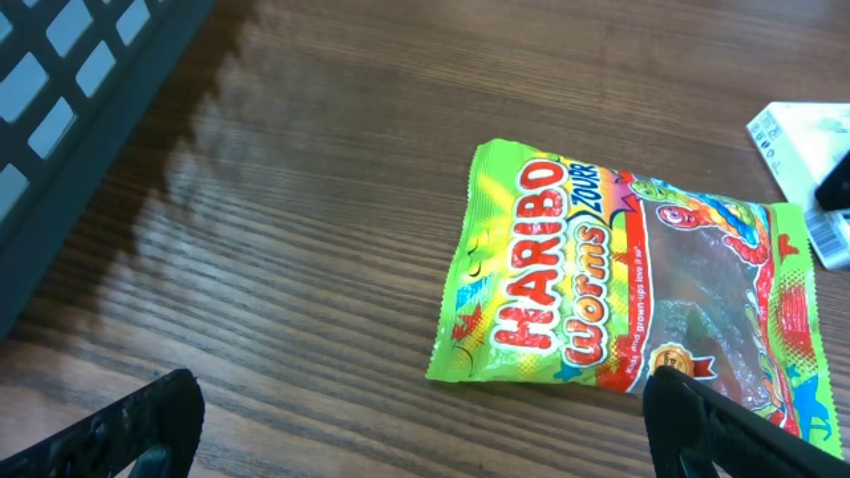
Is the green-and-red packet less than 22 cm away from the gripper tips or not? yep
